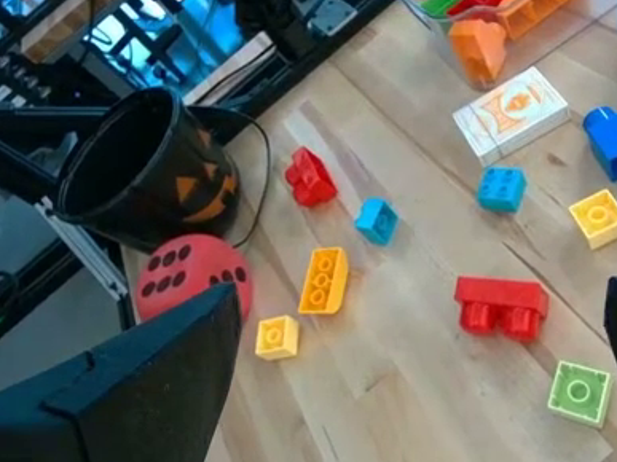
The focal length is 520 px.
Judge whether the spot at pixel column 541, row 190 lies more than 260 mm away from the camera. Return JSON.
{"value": true}
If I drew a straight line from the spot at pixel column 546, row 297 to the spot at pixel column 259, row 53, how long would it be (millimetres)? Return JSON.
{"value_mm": 585}
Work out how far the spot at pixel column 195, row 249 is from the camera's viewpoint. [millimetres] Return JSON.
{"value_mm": 512}
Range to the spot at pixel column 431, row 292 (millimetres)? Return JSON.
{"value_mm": 432}
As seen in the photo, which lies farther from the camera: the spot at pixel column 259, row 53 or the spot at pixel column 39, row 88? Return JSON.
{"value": "spot at pixel column 39, row 88"}
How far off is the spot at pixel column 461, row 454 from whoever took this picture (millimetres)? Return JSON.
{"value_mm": 354}
